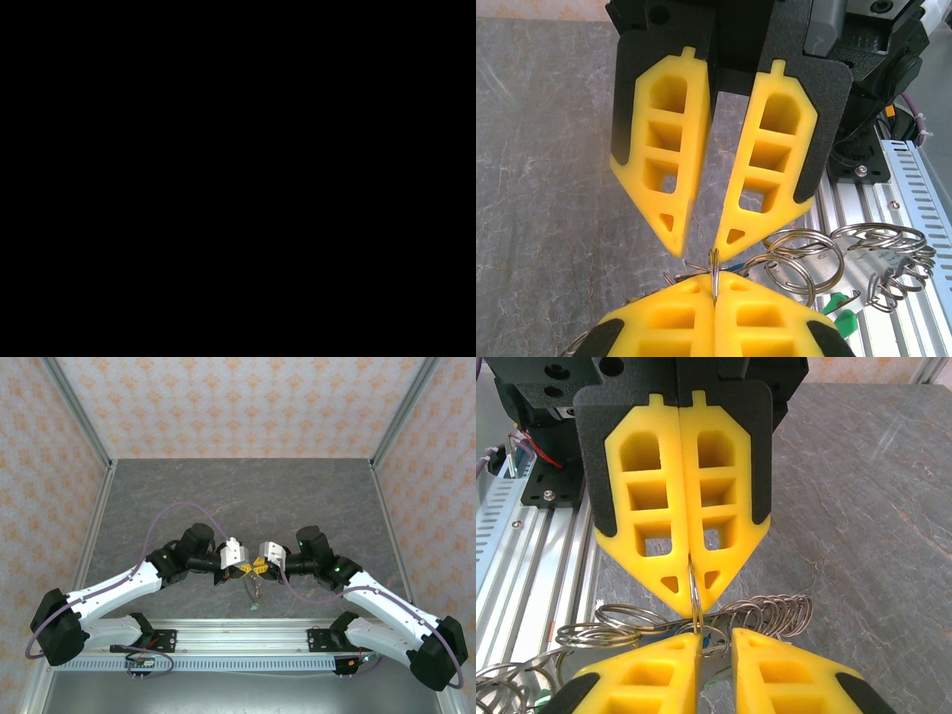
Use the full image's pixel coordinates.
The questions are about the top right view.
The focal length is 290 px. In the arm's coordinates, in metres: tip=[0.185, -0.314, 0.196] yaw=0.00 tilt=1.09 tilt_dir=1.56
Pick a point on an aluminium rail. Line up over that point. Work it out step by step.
Aluminium rail: pixel (915, 186)
Where the gripper would land: (711, 354)
Gap right in the image ≈ 0.237 m
Gap up in the image ≈ 0.168 m
Image right, in the arm's axes = (cos(yaw), sin(yaw)) = (cos(0.00), sin(0.00)) = (1.000, 0.000)
Image up, in the arm's axes = (-sin(yaw), cos(yaw)) = (0.000, 1.000)
Move = gap right · image right + gap up · image up = 0.237 · (1.000, 0.000) + 0.168 · (0.000, 1.000) = (0.237, 0.168) m
New position = tip + move = (0.185, -0.314) + (0.237, 0.168) = (0.422, -0.146) m
Length of the move = √(0.237² + 0.168²) = 0.291 m
Lined up before moving (within 0.02 m)? 0.291 ≥ 0.02, so no
